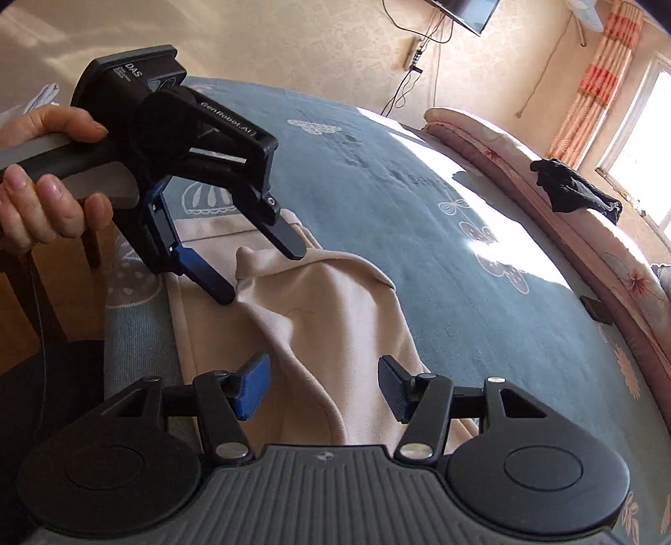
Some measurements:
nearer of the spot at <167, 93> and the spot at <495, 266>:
the spot at <167, 93>
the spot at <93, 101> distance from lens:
0.120 m
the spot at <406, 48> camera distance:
1.248 m
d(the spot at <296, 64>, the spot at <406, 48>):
0.606 m
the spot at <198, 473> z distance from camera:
0.048 m
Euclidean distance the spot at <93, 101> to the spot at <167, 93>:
0.056 m
